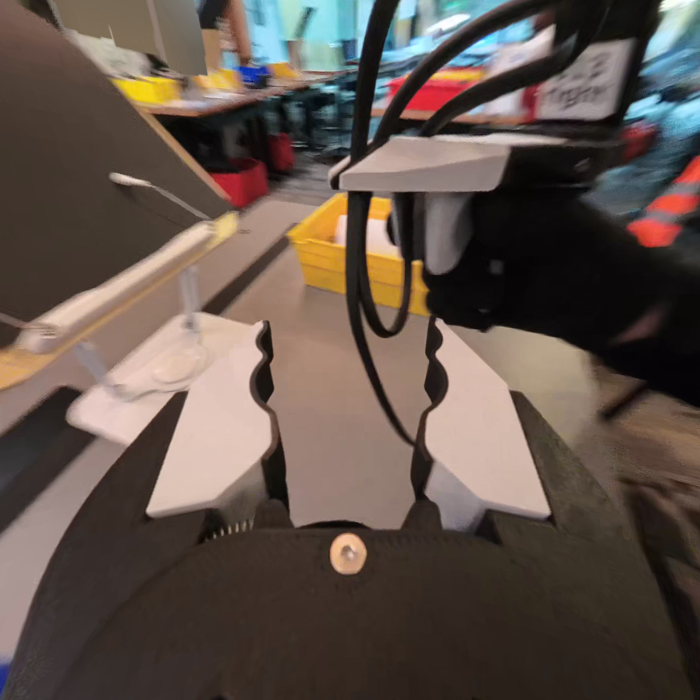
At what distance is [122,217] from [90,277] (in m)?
0.079

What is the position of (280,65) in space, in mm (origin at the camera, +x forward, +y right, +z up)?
(3047, -717, 2953)

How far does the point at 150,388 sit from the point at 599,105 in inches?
19.64

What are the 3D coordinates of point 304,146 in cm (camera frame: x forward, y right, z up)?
(395.1, -61.5, 273.9)

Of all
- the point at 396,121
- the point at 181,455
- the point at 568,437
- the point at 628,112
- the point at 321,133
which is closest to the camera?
the point at 181,455

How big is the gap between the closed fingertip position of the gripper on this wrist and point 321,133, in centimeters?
496.9

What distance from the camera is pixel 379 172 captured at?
0.106 metres

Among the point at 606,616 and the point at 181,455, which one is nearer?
the point at 606,616

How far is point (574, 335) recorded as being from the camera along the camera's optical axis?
0.209 metres

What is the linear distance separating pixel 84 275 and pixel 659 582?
610 millimetres

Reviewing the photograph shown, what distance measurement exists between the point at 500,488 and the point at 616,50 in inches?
8.36

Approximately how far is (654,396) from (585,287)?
1.571 metres

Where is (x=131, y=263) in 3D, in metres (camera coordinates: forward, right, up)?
(0.285, -0.212, 0.084)

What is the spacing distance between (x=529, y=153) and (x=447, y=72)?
2.281m

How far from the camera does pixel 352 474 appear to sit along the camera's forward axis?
0.323 m

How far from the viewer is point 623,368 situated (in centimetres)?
24.1

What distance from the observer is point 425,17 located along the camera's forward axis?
3.934 m

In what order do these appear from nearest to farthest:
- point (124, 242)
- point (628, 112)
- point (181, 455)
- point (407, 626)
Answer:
point (407, 626) < point (181, 455) < point (628, 112) < point (124, 242)

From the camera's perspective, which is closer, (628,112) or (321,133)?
(628,112)

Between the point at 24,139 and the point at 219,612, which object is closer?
the point at 219,612

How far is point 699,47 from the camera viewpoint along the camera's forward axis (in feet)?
9.732

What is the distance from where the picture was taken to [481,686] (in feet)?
0.121

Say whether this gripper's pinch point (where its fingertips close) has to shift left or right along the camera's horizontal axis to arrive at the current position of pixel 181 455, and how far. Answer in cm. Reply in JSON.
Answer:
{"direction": "left", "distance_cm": 4.0}

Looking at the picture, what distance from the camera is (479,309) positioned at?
0.632ft

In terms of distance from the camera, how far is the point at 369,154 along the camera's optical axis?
0.110 metres

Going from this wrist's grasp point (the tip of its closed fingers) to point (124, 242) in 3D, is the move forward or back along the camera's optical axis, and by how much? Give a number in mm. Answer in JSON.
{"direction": "forward", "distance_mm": 136}

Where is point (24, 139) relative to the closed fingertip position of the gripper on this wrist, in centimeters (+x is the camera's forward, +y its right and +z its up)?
(11.3, -29.4, 17.4)
